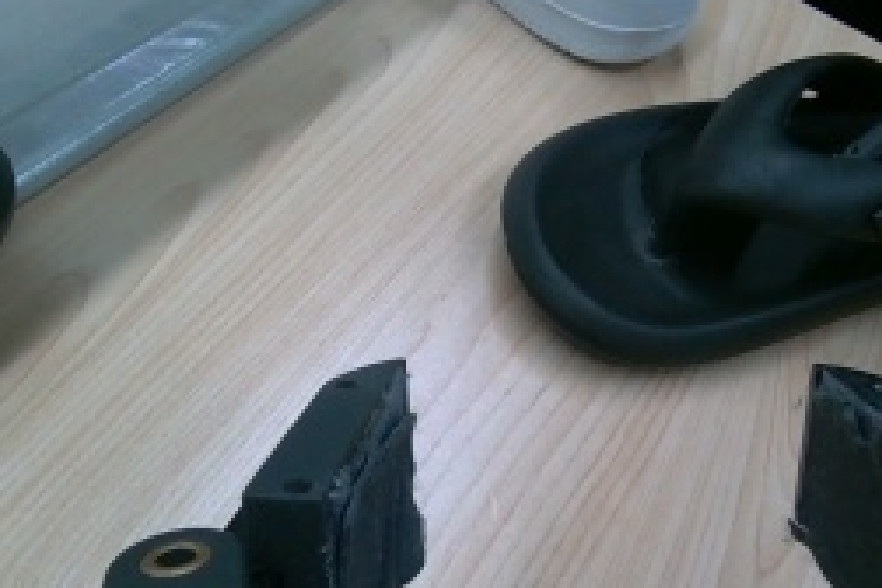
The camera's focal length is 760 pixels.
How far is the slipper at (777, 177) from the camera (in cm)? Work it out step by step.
True size ≈ 9.0 cm
Opposite edges: (750, 82), (821, 324)
Size in pixels = √((821 − 750)² + (324 − 82)²) = 252 px
Depth = focal length × true size ÷ size in pixels = 760 × 9.0 ÷ 252 = 27.1 cm
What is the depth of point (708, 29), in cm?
38.9
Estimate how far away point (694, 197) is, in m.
0.26
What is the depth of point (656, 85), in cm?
35.1
